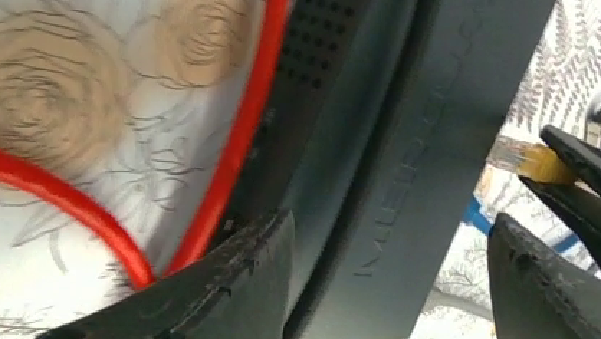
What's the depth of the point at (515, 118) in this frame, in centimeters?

29.2

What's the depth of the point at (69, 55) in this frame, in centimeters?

13.5

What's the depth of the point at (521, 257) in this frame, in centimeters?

10.4

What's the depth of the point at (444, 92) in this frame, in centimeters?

19.2

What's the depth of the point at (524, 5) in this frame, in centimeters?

20.5

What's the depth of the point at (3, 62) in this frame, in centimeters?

12.7

